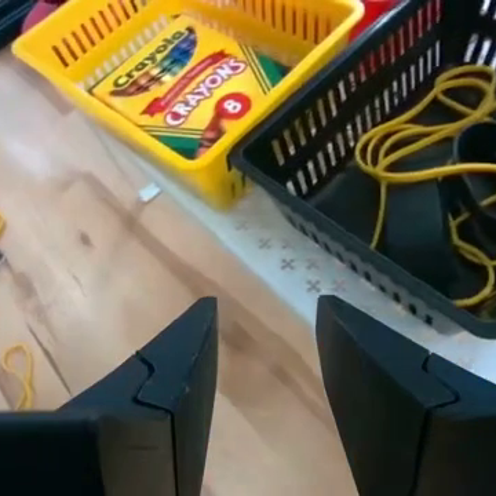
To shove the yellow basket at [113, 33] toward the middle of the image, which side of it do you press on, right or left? left
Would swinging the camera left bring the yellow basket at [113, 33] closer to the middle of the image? yes
